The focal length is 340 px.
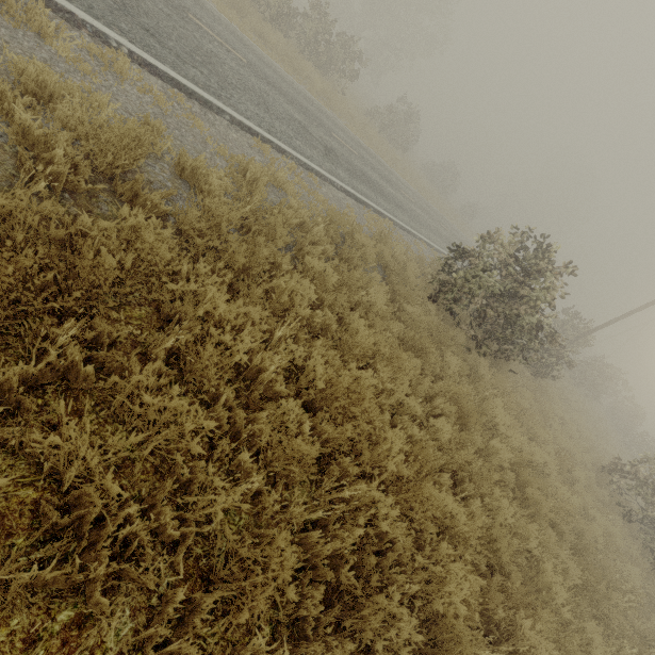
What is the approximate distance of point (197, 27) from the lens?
821cm

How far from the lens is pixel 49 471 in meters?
2.17

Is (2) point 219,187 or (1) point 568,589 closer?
(2) point 219,187

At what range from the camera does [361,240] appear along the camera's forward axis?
23.5 feet

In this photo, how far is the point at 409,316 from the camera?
25.4 feet

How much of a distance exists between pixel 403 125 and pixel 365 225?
23586 mm

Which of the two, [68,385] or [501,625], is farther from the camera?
[501,625]

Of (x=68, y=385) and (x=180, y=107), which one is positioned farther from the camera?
(x=180, y=107)

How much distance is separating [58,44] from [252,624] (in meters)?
6.86

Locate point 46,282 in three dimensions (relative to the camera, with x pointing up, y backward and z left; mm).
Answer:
(336, -2575, 2109)

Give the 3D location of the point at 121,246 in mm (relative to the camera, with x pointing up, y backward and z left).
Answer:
(730, -3083, 1849)

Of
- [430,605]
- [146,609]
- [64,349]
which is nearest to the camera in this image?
[146,609]

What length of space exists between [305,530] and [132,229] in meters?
3.30

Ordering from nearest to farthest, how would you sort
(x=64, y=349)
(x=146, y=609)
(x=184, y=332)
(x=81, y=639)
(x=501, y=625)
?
(x=81, y=639) < (x=146, y=609) < (x=64, y=349) < (x=184, y=332) < (x=501, y=625)

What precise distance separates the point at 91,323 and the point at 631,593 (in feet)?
35.8

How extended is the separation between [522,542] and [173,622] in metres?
5.54

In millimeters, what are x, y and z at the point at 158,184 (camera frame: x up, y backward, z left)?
(1813, -4338, 2147)

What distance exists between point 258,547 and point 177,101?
22.4 ft

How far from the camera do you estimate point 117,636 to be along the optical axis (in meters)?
2.04

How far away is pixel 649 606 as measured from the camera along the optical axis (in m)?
8.57

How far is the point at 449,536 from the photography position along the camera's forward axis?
4550 millimetres
